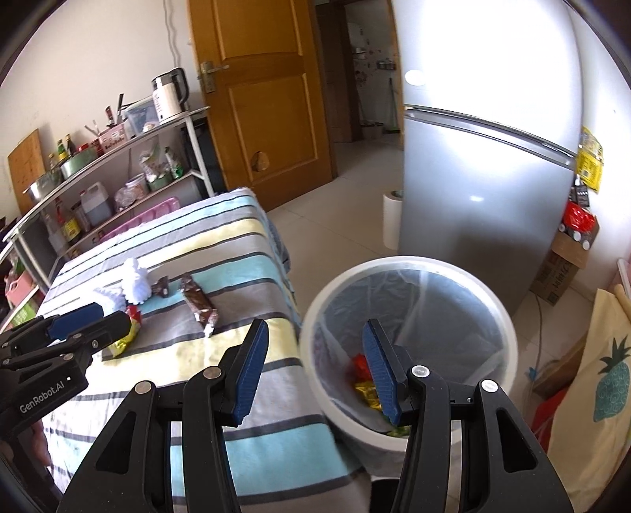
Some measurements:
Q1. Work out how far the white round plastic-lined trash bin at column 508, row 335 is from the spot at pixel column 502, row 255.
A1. roughly 17.2 inches

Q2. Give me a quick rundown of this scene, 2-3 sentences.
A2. Two black grippers reach into a room with a striped cloth-covered surface on the left, with wrappers and crumpled white items on it, and a round lined bin beside it holding a few wrappers. Behind are a cluttered kitchen shelf, an open door and a tall fridge. A cardboard box and a fabric with a pineapple print are on the right.

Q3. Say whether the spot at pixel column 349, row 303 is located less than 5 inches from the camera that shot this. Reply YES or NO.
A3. NO

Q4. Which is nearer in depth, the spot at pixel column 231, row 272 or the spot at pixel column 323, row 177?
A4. Pretty sure it's the spot at pixel column 231, row 272.

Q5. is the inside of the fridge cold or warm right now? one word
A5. Unknown

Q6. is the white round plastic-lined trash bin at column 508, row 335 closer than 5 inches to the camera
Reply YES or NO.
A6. NO

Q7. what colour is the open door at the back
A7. Orange-brown

